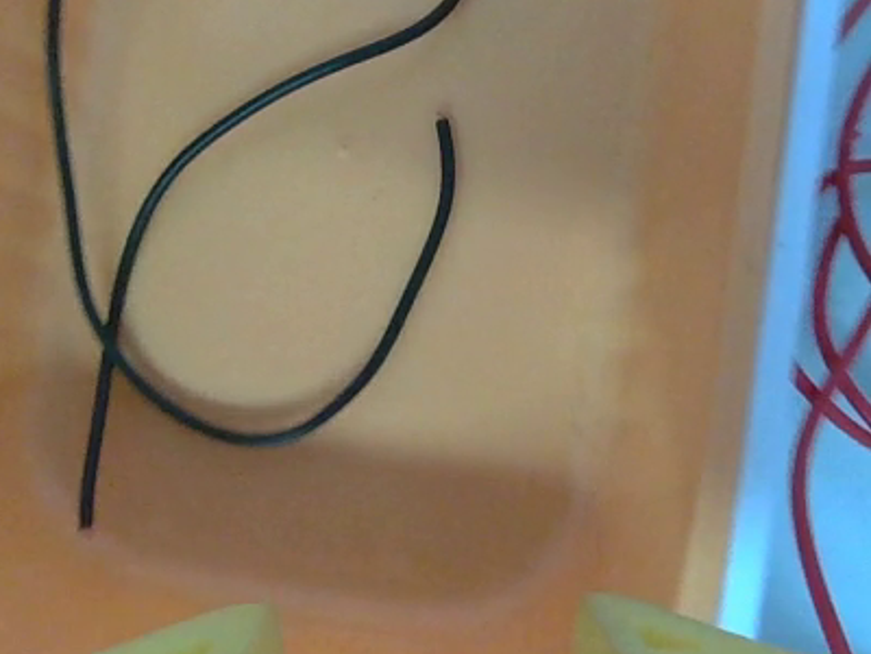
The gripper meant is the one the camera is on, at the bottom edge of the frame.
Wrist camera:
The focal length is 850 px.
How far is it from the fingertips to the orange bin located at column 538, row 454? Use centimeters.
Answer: 10.3
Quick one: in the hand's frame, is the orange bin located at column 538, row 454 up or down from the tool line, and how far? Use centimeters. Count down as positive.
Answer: 3.8
